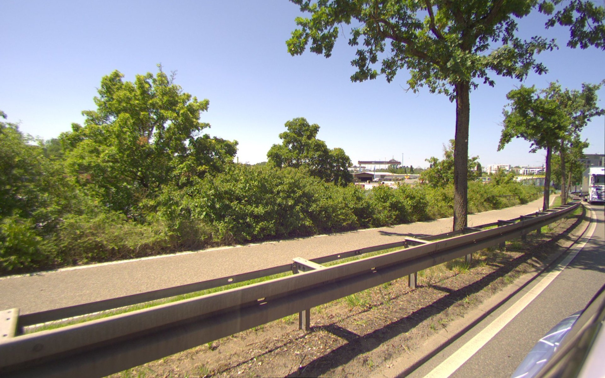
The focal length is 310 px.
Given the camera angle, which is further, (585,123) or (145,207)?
(585,123)

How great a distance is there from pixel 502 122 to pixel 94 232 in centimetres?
1932

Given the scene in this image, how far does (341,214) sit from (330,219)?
362 mm

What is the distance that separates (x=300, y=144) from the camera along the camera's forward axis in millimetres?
16999

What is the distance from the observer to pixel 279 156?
15420 millimetres

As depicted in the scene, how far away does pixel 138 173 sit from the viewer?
8.49 meters

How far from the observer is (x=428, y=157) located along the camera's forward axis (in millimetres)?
24365

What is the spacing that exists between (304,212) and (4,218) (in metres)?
5.57

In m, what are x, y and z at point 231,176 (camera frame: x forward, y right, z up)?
(7.35, -1.57, 0.21)

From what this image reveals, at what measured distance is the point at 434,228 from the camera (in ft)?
32.0

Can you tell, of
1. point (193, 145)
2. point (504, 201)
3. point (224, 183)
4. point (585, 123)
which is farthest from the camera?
point (585, 123)

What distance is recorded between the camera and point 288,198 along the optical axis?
24.8 ft

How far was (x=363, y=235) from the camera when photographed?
7963 millimetres

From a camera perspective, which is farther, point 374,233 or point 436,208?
point 436,208

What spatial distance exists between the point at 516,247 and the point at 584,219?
34.7 ft

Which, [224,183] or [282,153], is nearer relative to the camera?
[224,183]

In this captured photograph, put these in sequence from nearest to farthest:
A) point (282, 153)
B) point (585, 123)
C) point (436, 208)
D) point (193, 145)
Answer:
1. point (193, 145)
2. point (436, 208)
3. point (282, 153)
4. point (585, 123)

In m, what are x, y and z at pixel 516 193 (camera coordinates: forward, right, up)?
(27.68, 19.30, -0.68)

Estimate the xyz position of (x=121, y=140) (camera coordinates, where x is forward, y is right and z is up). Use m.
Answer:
(7.18, -4.06, 0.99)

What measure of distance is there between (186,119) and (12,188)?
359 centimetres

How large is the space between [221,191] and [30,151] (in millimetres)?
3236

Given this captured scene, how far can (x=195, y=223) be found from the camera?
6360 mm

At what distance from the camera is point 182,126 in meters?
7.91
